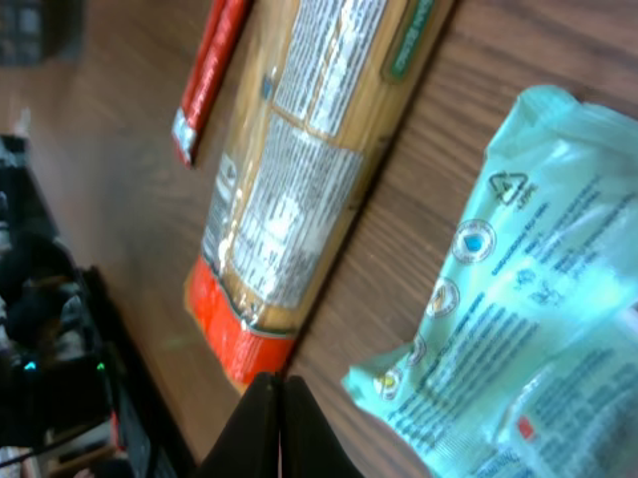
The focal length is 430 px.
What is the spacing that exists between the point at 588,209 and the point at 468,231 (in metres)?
0.03

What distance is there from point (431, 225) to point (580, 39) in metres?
0.07

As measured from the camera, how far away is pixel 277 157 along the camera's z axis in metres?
0.18

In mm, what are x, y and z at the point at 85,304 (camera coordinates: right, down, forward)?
(-257, 72, 453)

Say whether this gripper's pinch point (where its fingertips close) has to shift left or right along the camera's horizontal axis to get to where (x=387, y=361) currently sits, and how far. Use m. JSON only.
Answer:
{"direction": "right", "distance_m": 0.031}

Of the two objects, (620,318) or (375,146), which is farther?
(375,146)

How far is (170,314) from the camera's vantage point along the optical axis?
1.146 feet

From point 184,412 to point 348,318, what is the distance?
0.729 feet

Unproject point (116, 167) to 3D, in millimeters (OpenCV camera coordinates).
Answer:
(-199, -70, 407)

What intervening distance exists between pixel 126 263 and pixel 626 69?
0.41 metres

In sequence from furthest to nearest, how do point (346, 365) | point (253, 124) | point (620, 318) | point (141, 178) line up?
1. point (141, 178)
2. point (346, 365)
3. point (253, 124)
4. point (620, 318)

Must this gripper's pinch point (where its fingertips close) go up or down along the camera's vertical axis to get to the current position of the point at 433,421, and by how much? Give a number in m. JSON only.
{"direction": "down", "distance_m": 0.024}

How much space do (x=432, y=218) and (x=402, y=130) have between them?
0.04m

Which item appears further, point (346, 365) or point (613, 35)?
point (346, 365)

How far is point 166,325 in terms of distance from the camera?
35.6cm

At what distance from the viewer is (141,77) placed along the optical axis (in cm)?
34.1

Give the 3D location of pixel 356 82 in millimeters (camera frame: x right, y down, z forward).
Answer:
(13, -54, 150)

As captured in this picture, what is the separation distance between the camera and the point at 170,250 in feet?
1.10

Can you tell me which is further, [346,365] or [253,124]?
[346,365]

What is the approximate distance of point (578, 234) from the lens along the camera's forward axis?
0.11 meters

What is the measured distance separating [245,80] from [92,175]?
35.4 centimetres

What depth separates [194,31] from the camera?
10.73 inches

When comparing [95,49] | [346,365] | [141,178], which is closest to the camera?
[346,365]

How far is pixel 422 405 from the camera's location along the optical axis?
14.1cm

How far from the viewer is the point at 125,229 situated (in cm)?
40.6

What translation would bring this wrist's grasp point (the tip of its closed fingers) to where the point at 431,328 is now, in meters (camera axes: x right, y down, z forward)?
(0.042, -0.007, 0.040)

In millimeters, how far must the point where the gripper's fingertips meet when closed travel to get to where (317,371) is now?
132
